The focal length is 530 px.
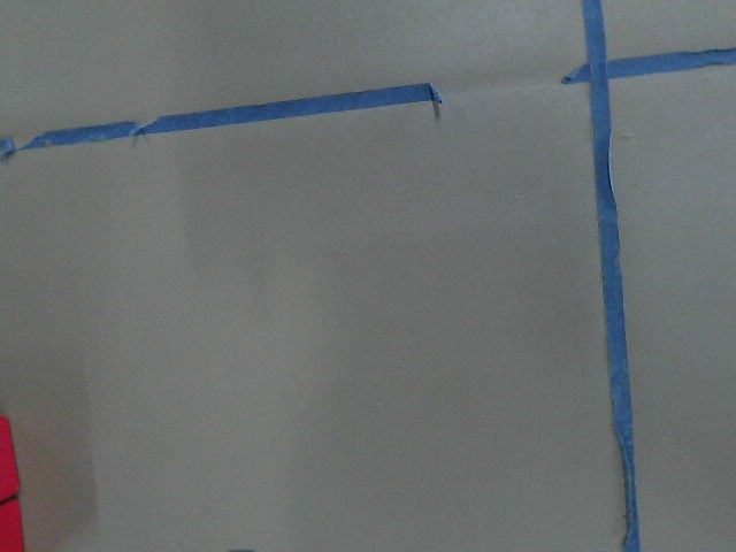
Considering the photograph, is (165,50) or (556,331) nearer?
(556,331)

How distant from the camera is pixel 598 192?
0.291 meters

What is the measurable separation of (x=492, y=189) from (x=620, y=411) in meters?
0.140

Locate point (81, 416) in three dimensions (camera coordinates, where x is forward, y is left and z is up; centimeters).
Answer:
(33.6, 18.3, -9.0)

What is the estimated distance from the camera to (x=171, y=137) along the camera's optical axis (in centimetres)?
32.8

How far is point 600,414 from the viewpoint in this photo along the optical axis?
0.952ft

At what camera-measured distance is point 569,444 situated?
293mm

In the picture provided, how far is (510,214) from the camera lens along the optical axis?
29.8cm

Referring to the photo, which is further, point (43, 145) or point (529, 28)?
point (43, 145)

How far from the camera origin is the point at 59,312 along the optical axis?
33.9 centimetres

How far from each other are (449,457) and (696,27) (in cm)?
27.1

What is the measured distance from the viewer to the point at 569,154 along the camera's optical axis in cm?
29.3

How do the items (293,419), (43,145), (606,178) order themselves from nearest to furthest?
(606,178) → (293,419) → (43,145)

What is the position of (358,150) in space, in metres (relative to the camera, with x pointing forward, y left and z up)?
(0.311, 0.007, 0.073)

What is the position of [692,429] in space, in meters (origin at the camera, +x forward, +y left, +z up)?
(0.283, -0.173, -0.083)

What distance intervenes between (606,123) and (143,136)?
10.76 inches

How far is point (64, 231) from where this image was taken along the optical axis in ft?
1.110

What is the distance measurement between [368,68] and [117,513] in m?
0.313

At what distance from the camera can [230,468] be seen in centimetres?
32.2

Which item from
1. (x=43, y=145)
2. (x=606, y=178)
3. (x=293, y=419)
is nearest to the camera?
(x=606, y=178)

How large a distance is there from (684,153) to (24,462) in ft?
1.435

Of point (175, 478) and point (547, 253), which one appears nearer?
point (547, 253)

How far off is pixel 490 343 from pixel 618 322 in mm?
69
